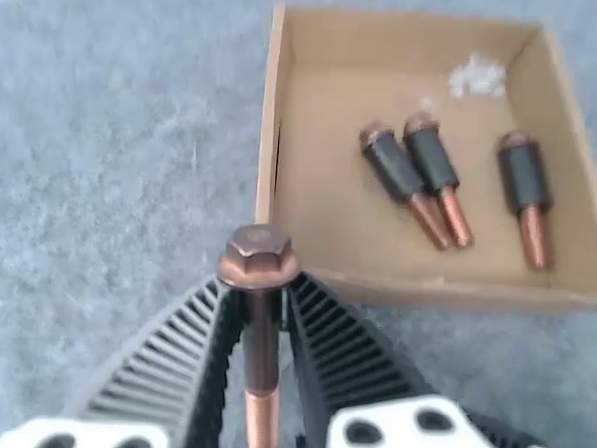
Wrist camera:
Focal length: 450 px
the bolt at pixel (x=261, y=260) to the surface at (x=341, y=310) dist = 2.2 cm.
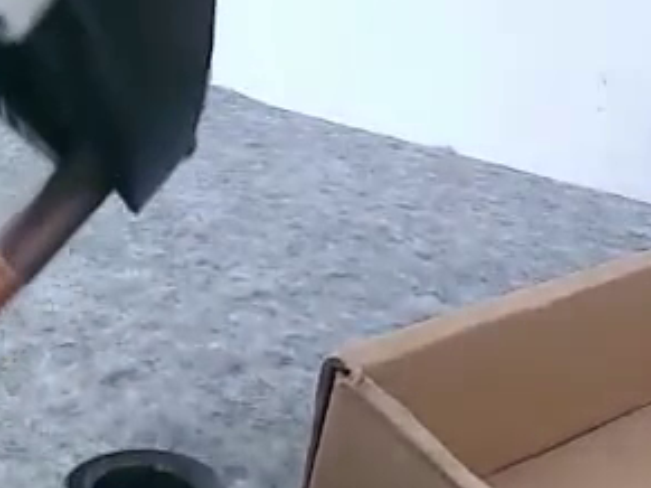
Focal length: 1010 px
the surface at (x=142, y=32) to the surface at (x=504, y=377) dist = 10.5 cm.
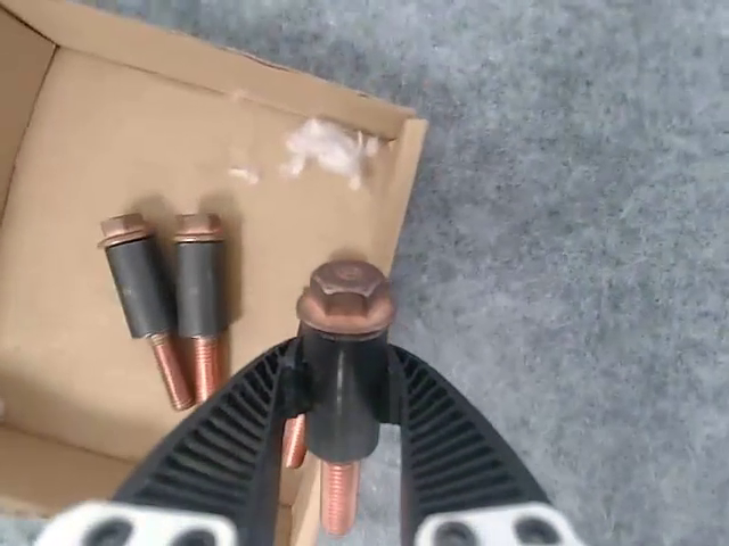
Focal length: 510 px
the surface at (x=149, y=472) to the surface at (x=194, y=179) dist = 13.6 cm.
